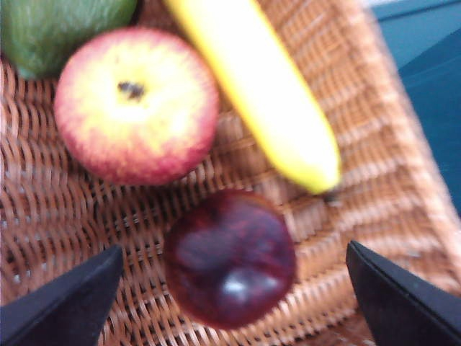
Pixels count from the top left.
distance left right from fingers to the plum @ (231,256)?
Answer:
Left: 0.3 cm.
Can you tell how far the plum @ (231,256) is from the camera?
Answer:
12.7 cm.
